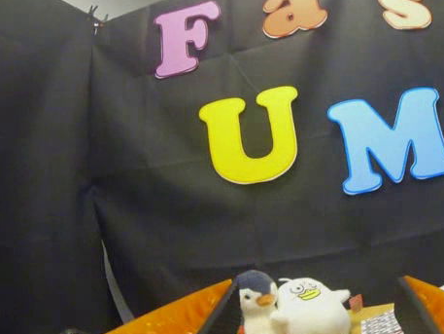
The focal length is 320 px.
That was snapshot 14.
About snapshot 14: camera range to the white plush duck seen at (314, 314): 534mm
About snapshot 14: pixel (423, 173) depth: 764mm
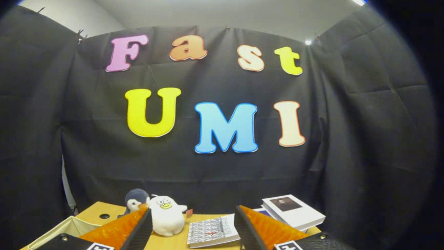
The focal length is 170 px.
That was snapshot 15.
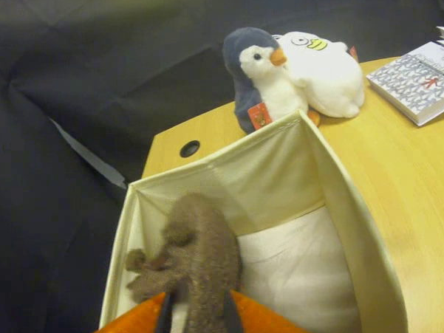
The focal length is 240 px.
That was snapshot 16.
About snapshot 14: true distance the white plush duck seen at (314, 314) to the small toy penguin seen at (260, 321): 108mm
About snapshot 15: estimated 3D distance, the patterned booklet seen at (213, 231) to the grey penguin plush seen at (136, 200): 314mm
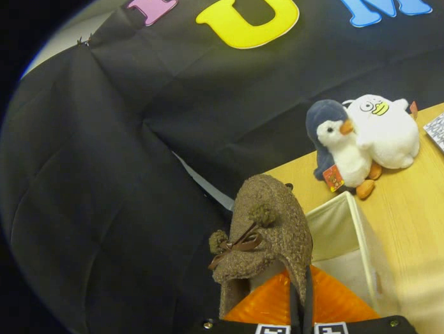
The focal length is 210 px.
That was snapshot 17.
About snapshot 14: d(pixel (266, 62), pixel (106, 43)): 722mm
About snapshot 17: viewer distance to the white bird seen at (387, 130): 301mm
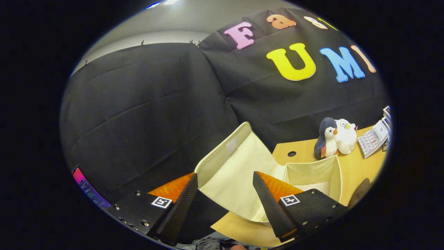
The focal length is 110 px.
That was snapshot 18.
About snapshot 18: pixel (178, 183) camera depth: 109mm
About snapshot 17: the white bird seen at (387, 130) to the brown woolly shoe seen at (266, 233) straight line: 353mm
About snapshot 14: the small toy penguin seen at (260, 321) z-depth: 564mm
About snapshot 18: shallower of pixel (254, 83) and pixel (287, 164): pixel (287, 164)
